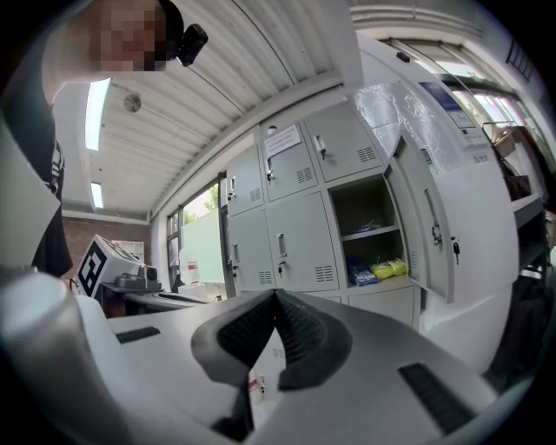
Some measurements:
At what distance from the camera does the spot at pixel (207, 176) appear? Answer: It's 6.8 ft away.
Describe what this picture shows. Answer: A wide-angle view from behind a dark gripper shows a row of grey metal lockers, one with its door open, in a bright room with a person at the left edge.
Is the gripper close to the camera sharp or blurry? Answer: Somewhat blurry
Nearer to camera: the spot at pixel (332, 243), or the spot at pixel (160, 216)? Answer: That's the spot at pixel (332, 243).
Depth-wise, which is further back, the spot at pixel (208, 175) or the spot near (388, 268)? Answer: The spot at pixel (208, 175), I'd say.
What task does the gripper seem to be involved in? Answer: It seems to be putting things into or taking things out of a storage locker.
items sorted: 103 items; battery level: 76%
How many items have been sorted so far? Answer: 103 items
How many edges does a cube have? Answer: 12 edges
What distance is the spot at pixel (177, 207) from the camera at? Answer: 9.2 ft.
